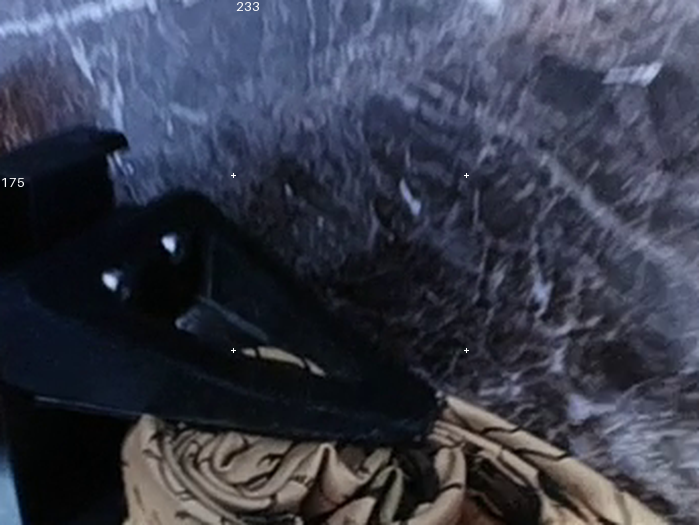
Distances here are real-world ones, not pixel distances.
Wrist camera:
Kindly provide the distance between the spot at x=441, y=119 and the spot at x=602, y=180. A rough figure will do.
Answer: 3 cm
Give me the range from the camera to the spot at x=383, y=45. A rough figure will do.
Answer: 13 cm
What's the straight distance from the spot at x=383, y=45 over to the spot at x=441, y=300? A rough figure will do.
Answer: 5 cm
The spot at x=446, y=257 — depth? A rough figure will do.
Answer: 13 cm
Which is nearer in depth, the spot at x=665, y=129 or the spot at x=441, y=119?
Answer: The spot at x=665, y=129
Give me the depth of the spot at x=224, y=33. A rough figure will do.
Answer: 16 cm
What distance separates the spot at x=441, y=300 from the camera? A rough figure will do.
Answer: 13 cm
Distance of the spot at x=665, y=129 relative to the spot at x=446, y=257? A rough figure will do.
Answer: 5 cm
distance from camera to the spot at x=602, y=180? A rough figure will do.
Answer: 10 cm
